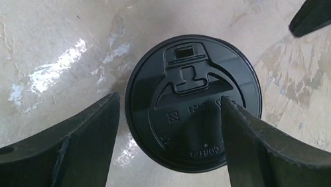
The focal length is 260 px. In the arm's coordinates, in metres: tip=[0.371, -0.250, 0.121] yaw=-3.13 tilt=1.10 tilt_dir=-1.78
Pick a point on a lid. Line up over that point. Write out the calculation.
Lid: at (196, 118)
Going straight down, the gripper lands at: (162, 101)
Error right in the image ~ 0.020 m
Error up in the image ~ -0.010 m
Image right, in the arm's axes = (cos(yaw), sin(yaw)) = (cos(-3.13), sin(-3.13)) = (-1.000, -0.012)
Image up, in the arm's axes = (-sin(yaw), cos(yaw)) = (0.012, -1.000)
Move = error right * image right + error up * image up = 0.020 * (-1.000, -0.012) + (-0.010) * (0.012, -1.000) = (-0.020, 0.010) m
New position = tip + move = (0.371, -0.250) + (-0.020, 0.010) = (0.351, -0.240) m
Distance to move = sqrt((-0.020)**2 + 0.010**2) = 0.022 m
Lined up before moving (within 0.02 m)? 0.022 >= 0.02, so no
